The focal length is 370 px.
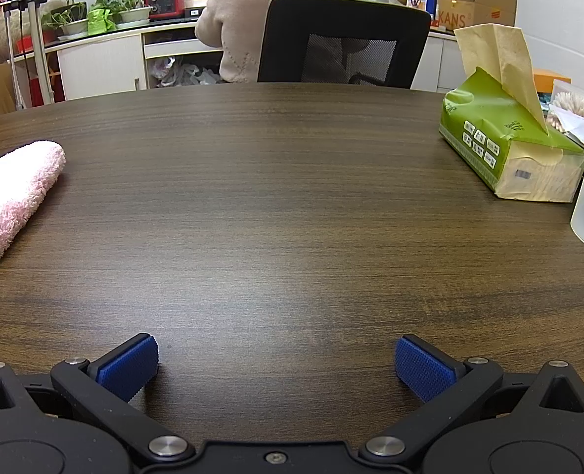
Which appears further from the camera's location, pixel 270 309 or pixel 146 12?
pixel 146 12

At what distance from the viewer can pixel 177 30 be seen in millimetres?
1380

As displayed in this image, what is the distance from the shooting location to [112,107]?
1.528ft

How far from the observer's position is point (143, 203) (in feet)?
0.84

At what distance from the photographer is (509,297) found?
186mm

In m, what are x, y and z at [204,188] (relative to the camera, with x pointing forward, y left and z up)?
(0.273, 0.065, 0.037)

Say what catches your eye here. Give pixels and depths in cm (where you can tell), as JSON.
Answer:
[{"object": "dark wood-grain table", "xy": [276, 179], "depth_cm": 28.5}, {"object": "black mesh office chair", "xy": [345, 41]}, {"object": "beige coat", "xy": [241, 5], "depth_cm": 90.9}, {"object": "green tissue pack", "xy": [506, 145], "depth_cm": 25.3}]

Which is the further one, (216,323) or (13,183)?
(13,183)

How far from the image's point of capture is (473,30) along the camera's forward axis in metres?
0.30

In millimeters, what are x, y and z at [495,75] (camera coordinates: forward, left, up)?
(300, -200, 160)

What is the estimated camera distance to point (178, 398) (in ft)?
0.45

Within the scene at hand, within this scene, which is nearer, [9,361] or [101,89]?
[9,361]

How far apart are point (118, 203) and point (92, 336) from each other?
125mm

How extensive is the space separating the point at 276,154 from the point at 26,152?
0.23m

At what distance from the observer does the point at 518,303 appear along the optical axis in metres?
0.18

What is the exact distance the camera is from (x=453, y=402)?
0.218 feet

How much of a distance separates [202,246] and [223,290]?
40mm

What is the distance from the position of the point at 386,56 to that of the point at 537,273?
2.765ft
